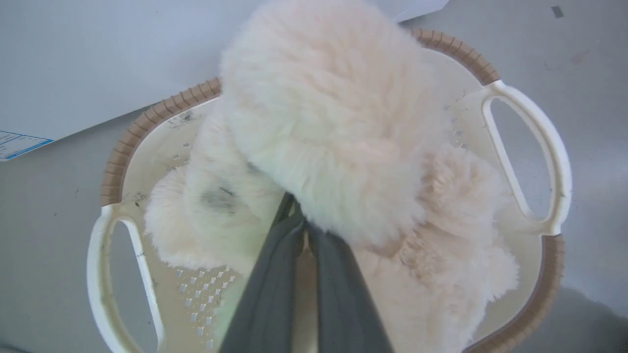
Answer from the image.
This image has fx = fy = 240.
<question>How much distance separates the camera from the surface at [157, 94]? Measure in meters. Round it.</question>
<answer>0.27 meters.</answer>
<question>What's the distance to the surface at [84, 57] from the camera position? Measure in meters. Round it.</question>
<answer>0.18 meters.</answer>
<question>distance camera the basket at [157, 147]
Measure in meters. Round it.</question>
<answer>0.18 meters.</answer>
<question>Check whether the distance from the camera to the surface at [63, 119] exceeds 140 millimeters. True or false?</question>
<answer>True.</answer>
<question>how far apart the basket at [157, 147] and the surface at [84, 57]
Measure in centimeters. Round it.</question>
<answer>10 centimeters.</answer>
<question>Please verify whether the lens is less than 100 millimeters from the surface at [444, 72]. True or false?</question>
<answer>False.</answer>
